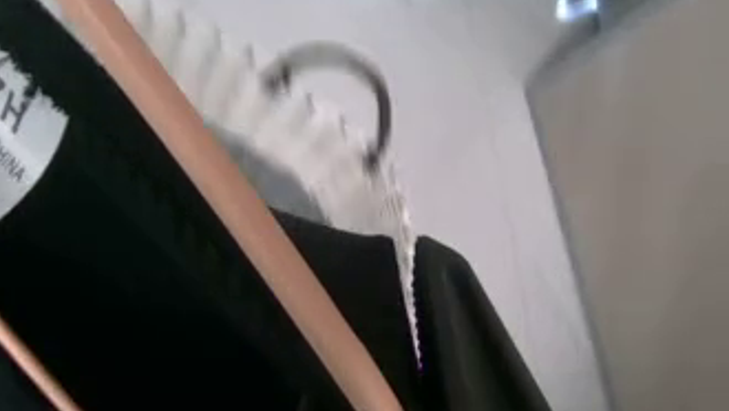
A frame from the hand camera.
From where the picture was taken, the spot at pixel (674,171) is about 126 centimetres away.
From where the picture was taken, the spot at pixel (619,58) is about 137 centimetres away.
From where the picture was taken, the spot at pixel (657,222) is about 128 centimetres away.
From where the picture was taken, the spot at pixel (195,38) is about 74 centimetres away.
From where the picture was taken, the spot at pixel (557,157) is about 148 centimetres away.
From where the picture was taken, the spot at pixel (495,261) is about 135 centimetres away.
